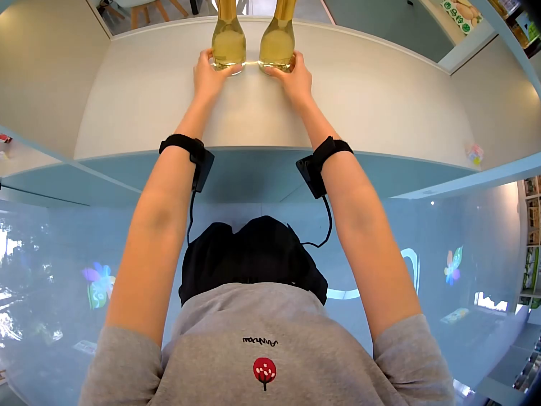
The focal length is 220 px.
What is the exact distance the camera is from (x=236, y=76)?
411 millimetres

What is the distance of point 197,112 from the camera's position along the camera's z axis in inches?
11.86

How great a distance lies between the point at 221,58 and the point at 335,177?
30.5 centimetres

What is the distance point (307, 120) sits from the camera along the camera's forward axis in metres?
0.34

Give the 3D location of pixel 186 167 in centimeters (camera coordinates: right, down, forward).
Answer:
(-10.8, -4.7, 27.2)

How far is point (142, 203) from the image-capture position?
0.22 meters

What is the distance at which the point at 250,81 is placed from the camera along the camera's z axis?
16.32 inches

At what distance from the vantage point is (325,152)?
29.4cm

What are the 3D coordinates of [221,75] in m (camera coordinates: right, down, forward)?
(-0.082, -0.228, 0.341)

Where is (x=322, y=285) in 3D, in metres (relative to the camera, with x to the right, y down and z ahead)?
(0.107, 0.166, 0.419)

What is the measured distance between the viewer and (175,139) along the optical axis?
0.27 m

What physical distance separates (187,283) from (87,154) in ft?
1.19

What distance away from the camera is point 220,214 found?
3.857 ft

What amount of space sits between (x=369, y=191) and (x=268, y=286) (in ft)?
0.67

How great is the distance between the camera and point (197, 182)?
33.4 centimetres
